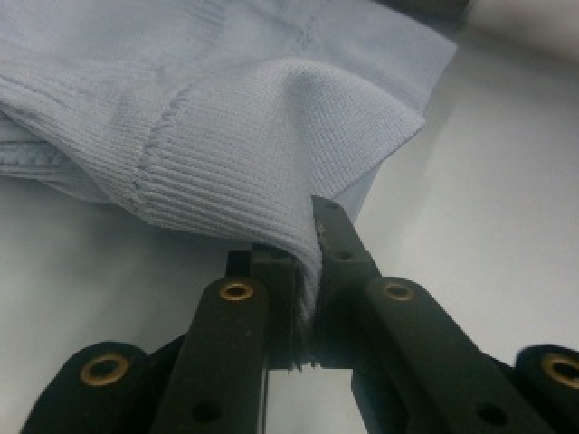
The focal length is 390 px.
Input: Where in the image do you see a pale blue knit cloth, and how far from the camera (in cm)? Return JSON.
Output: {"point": [172, 116], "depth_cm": 9}
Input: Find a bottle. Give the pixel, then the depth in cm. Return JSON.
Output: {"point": null, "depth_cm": null}
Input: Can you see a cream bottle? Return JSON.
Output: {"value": false}
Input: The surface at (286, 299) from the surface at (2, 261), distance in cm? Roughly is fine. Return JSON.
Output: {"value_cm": 12}
